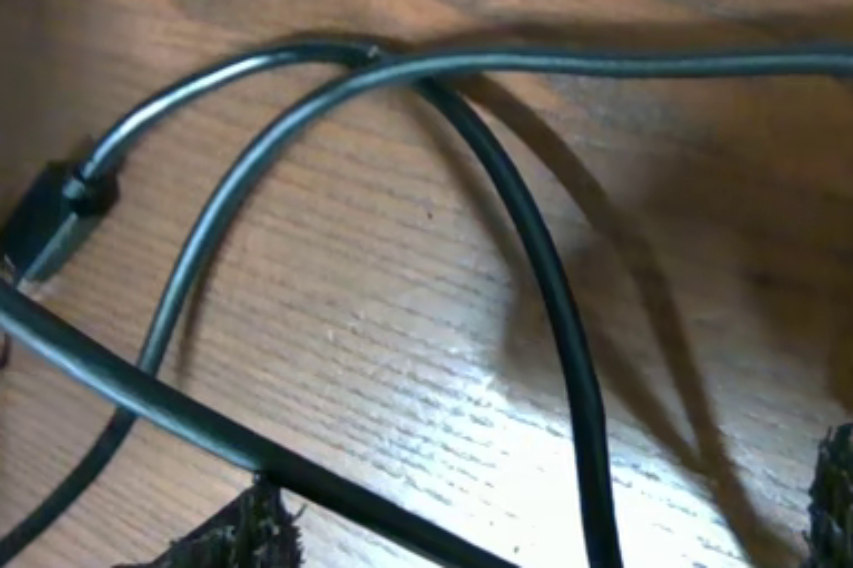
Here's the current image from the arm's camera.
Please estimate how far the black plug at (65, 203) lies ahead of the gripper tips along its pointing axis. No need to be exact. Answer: 3 inches along the approach axis.
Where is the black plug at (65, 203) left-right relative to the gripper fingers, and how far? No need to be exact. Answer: Close to 4 inches to the left.
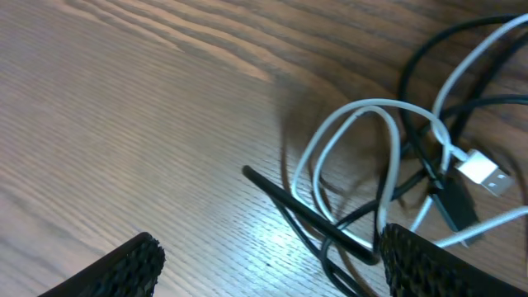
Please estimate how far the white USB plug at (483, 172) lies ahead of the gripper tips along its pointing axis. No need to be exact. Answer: 2 inches along the approach axis.
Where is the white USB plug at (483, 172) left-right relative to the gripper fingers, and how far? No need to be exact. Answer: Close to 5 inches to the right.
